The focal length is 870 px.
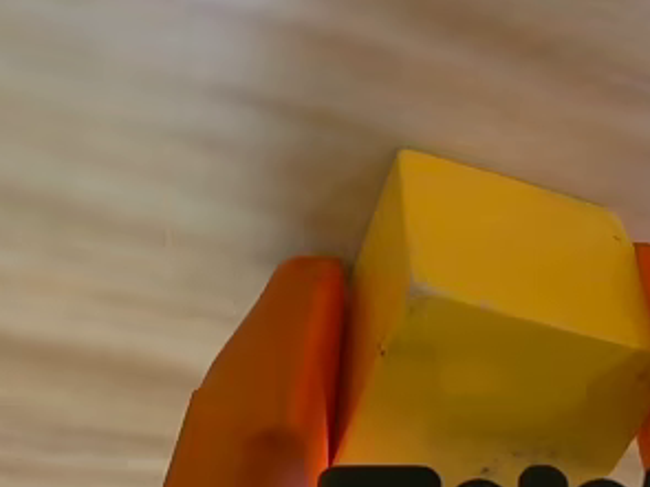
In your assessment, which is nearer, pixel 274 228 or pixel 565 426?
pixel 565 426

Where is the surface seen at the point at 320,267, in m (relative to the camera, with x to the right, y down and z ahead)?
(0.000, 0.004, 0.141)

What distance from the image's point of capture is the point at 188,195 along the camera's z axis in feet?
0.47

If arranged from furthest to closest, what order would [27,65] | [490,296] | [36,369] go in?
[36,369] → [27,65] → [490,296]

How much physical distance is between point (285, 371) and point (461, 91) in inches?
1.97

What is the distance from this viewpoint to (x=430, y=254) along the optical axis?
0.11 metres

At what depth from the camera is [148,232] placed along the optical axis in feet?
0.49

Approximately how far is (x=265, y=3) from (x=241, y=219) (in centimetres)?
3.7

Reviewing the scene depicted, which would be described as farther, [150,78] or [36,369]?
[36,369]

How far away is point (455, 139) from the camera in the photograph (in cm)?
13.5

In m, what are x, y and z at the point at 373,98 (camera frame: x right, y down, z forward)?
(0.008, -0.022, 0.132)

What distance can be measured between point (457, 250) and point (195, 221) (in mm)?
50

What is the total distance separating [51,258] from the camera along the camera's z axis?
153 millimetres

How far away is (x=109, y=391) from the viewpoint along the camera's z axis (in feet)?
0.56

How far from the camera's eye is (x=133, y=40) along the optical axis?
0.13 meters

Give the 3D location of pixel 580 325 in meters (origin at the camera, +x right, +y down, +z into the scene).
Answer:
(0.034, 0.011, 0.111)

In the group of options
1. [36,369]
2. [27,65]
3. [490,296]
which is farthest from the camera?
[36,369]

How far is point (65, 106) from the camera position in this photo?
136 mm

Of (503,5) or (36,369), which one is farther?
(36,369)

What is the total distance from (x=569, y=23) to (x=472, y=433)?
61 millimetres

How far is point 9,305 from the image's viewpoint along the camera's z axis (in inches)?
6.27

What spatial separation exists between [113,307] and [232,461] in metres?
0.07

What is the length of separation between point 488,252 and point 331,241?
3.6 cm
